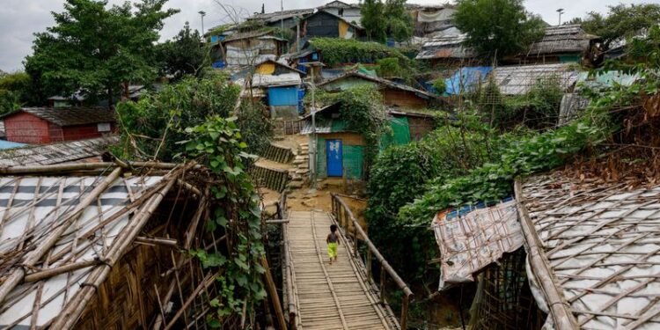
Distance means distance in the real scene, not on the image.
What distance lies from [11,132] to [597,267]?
90.6ft

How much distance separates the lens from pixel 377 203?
13477mm

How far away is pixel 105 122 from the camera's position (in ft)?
73.9

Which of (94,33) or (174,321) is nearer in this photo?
(174,321)

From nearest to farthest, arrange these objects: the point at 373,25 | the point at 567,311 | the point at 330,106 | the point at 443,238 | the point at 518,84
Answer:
the point at 567,311, the point at 443,238, the point at 330,106, the point at 518,84, the point at 373,25

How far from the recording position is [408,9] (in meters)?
45.1

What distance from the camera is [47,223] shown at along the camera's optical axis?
3.39m

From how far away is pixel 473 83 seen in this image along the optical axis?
18.8 metres

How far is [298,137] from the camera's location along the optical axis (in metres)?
21.6

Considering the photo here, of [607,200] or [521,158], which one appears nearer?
[607,200]

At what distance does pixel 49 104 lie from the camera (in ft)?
87.7

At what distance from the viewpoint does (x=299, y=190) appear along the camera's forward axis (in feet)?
54.9

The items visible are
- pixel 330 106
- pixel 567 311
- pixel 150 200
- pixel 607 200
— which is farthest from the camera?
pixel 330 106

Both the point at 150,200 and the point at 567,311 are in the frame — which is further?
the point at 150,200

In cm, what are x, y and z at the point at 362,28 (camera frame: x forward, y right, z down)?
(3553, 280, -1188)

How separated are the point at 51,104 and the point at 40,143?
677 cm

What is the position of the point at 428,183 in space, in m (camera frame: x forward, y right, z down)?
(11.27, 2.71, 0.51)

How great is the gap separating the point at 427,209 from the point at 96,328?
5241mm

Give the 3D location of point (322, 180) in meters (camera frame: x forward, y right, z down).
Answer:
(16.88, -0.31, 0.65)

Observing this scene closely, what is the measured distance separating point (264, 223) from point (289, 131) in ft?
50.3

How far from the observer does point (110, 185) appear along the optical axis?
12.6 feet

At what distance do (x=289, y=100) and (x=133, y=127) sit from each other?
12567 mm

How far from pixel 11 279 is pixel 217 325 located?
2134mm
